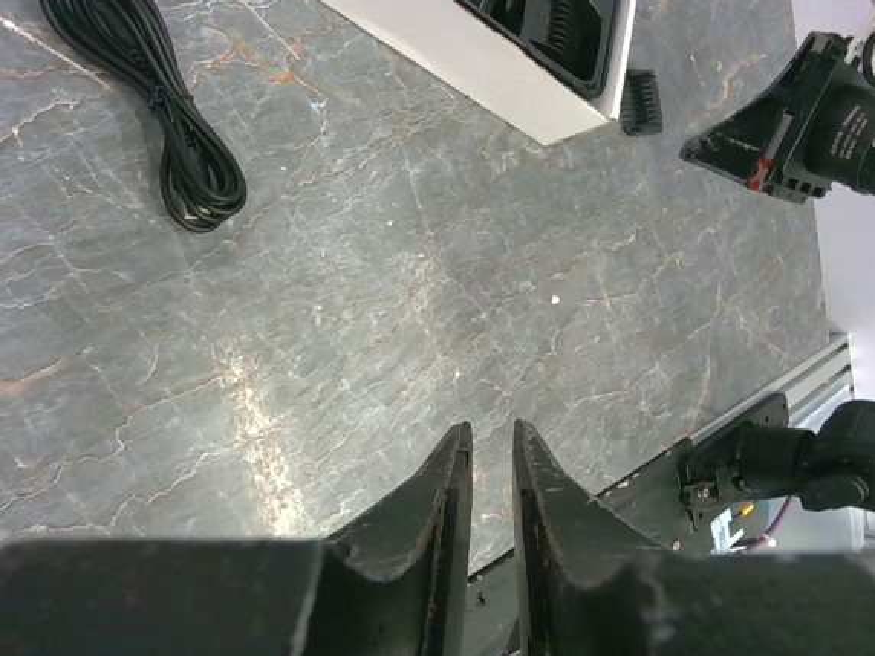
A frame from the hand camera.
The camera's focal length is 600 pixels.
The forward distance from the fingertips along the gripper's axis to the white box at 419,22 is 24.8 centimetres.
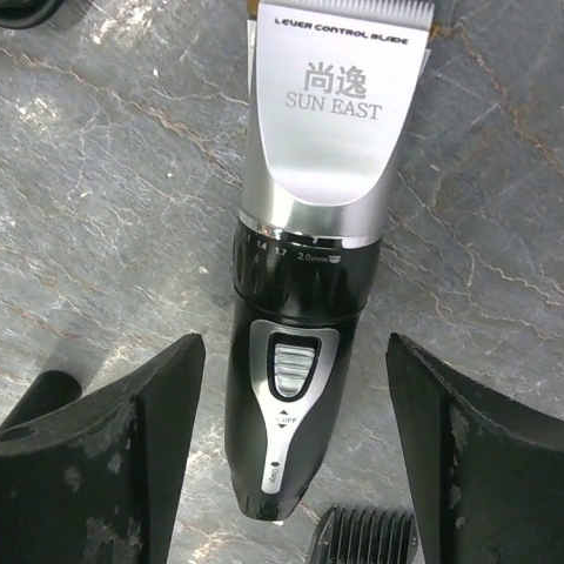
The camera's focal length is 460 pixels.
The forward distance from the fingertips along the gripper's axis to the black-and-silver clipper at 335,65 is 2.2 centimetres.
